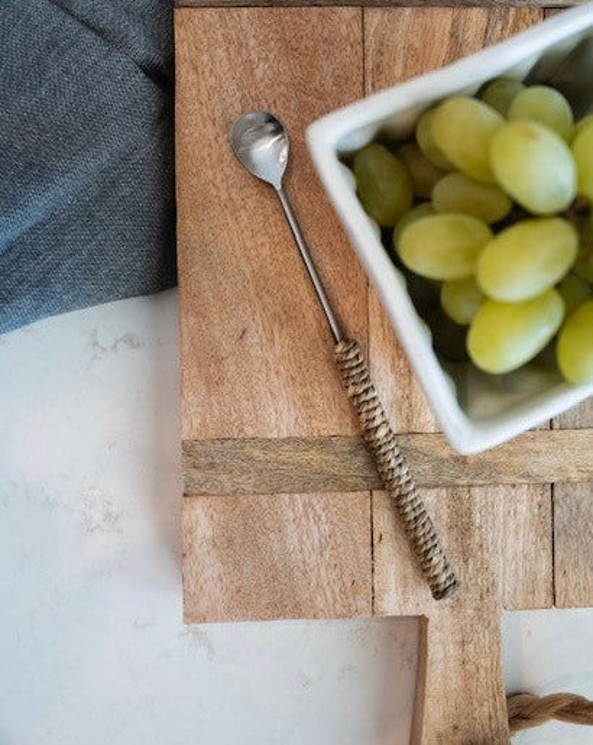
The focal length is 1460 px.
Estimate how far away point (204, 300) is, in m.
0.488
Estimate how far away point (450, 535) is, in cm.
49.9
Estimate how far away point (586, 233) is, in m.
0.385
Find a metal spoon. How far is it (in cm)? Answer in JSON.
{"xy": [352, 363], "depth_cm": 48.2}
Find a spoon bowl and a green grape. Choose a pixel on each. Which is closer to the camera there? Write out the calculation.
Spoon bowl: pixel (261, 146), depth ≈ 48.2 cm
Green grape: pixel (527, 258), depth ≈ 37.4 cm
Compare the depths: 37.4 < 48.2
Closer to the camera: green grape
